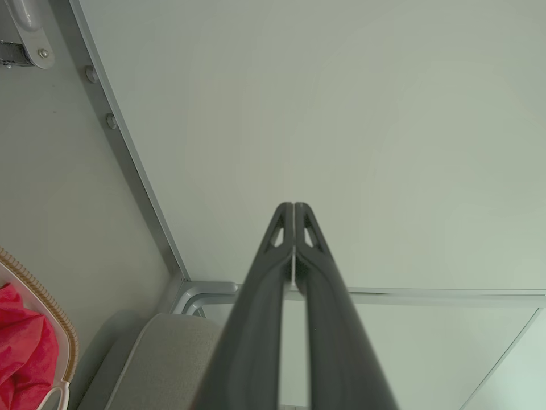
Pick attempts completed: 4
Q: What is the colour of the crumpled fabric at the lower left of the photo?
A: Pinkish red
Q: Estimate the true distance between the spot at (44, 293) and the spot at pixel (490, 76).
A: 30.4 in.
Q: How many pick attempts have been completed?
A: A total of 4 pick attempts have been completed.
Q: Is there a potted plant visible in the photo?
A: No, there is not.
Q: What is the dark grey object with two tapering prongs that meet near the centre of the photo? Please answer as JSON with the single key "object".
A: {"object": "gripper"}
